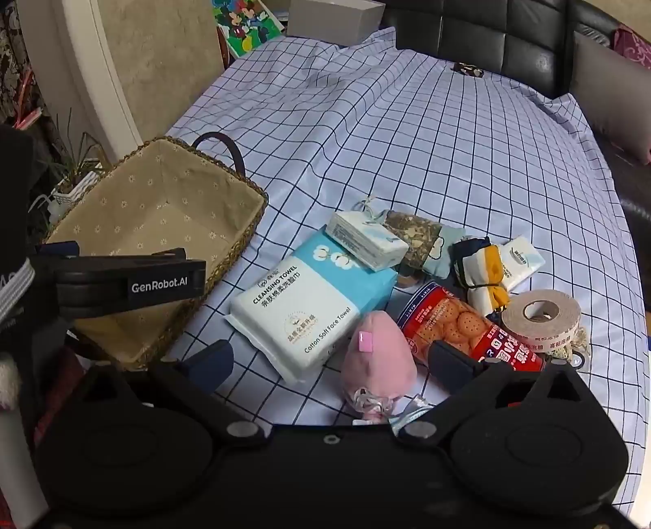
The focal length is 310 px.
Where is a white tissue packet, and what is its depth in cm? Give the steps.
Location: (308, 304)
Opposite edges: (259, 349), (354, 258)
Size in pixels = √((354 - 259)² + (349 - 258)²) = 132 px
Physical size ≈ 12.9 cm
Distance = focal length × physical size / size in pixels = 310 × 12.9 / 132 = 30.3 cm
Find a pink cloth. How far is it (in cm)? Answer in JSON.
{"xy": [378, 377], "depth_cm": 22.8}
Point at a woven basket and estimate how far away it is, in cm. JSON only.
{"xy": [168, 195], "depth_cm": 35.5}
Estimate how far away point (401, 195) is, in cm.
39.6
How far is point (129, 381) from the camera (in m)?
0.079
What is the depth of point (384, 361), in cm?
23.3
